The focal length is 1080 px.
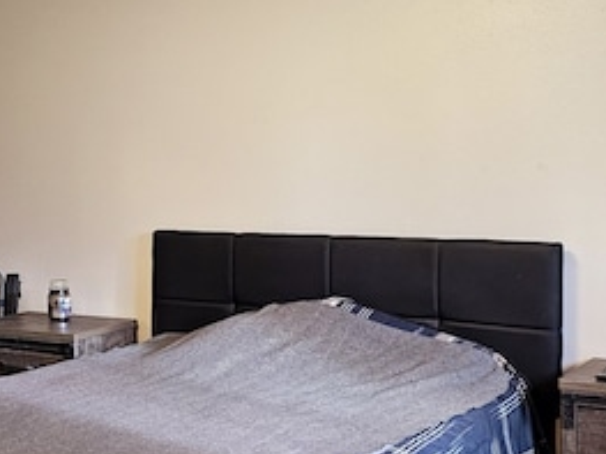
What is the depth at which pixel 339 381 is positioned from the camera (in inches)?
130

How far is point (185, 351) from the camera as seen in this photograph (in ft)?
11.5

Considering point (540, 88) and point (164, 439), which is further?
point (540, 88)

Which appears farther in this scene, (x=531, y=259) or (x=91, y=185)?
(x=91, y=185)

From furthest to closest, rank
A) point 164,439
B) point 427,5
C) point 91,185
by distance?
point 91,185 > point 427,5 > point 164,439

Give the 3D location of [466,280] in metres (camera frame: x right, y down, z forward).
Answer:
(0.55, 0.18, 3.68)

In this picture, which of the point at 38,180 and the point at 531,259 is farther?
the point at 38,180

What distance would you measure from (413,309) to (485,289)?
27cm

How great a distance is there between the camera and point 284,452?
8.34ft

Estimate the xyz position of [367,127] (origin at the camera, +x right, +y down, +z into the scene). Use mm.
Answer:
(230, -360, 3962)

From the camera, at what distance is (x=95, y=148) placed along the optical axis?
4593 mm

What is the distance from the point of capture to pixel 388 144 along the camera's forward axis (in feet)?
12.9

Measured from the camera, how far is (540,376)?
3557 millimetres

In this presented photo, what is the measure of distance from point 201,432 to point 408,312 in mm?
1250

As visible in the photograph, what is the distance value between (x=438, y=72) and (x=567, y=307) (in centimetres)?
92

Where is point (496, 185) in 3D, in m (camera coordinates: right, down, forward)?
(0.65, -0.14, 3.73)

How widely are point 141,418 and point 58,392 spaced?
36 centimetres

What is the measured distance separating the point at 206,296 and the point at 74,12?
55.0 inches

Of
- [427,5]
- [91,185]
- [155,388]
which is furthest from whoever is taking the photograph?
[91,185]

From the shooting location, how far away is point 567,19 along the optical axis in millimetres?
3591

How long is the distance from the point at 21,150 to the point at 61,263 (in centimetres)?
55

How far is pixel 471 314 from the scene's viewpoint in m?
3.67

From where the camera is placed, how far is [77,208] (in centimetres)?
466
